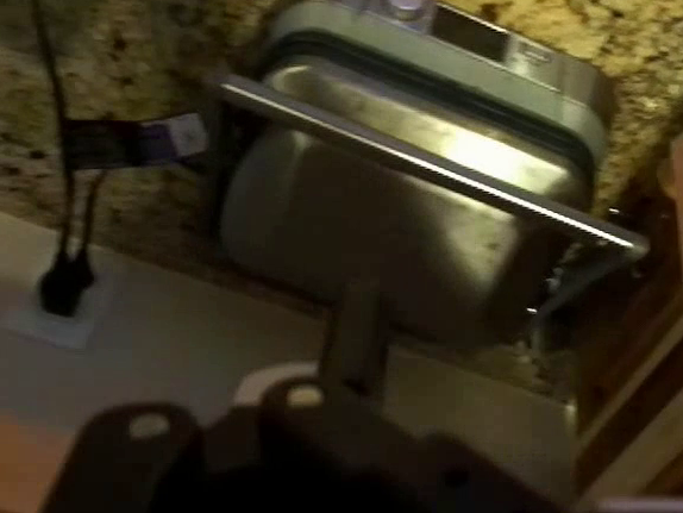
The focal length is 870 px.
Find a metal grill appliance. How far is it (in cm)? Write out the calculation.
Position in the image: (419, 171)
Edges: (223, 84), (641, 255)
Size in pixels = √((641 - 223)² + (255 - 84)²) = 452 px
True size ≈ 31.8 cm
Depth = focal length × true size / size in pixels = 870 × 31.8 / 452 = 61.2 cm
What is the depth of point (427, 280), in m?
0.761
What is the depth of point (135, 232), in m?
0.861
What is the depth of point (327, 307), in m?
0.883
